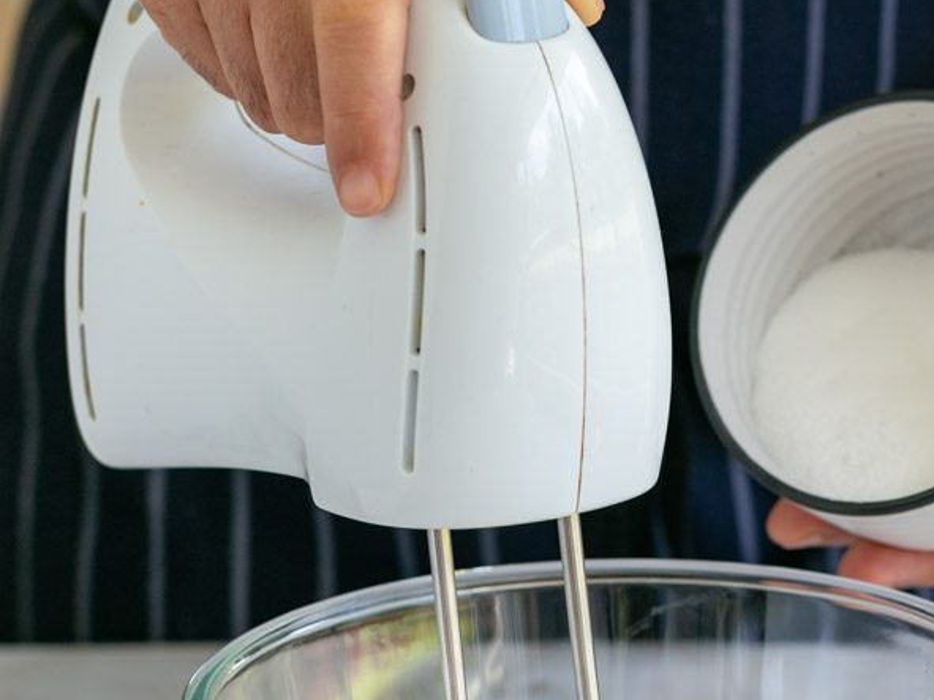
The hand mixer body at (384, 302) has a depth from the camera of 74.2 cm.
